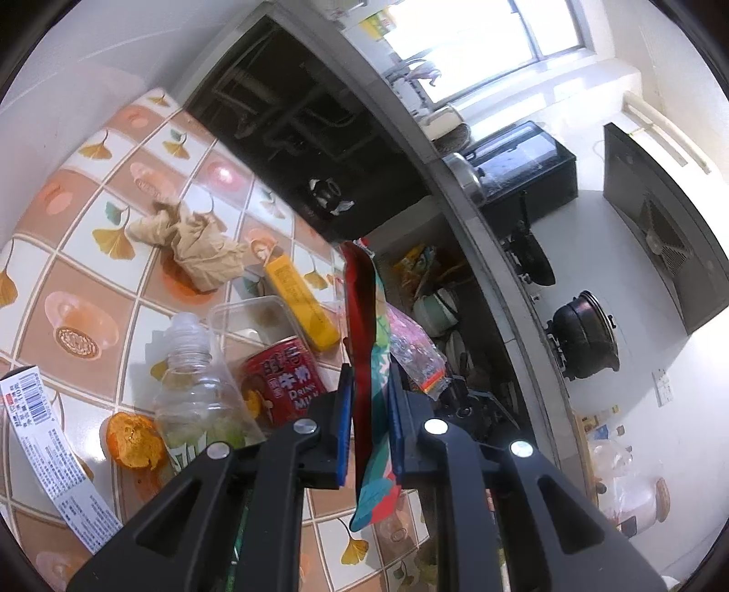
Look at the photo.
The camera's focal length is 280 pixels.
[request] Measured from the camera, is the yellow box at column 300, row 301 farther than the crumpled brown paper bag at column 200, row 250?
[reply] yes
[request] What distance is the point at column 223, row 201 from the camera at? I need it in cm.
[reply] ~34.1 cm
[request] whats closer to the camera the red milk drink can at column 285, row 377 or the red snack pouch at column 361, row 328
[reply] the red snack pouch
[request] Is the point at column 438, row 191 nearer the camera than the point at column 181, row 247 is?
[reply] no
[request] Let me know the depth of the point at column 333, row 261. I need it in cm.
[reply] ~54.6 cm
[request] Depth to the point at column 189, row 170, please. I need it in cm.
[reply] ~30.5 cm
[request] 200 cm: is the point at column 399, row 243 farther than that from the camera?
[reply] no
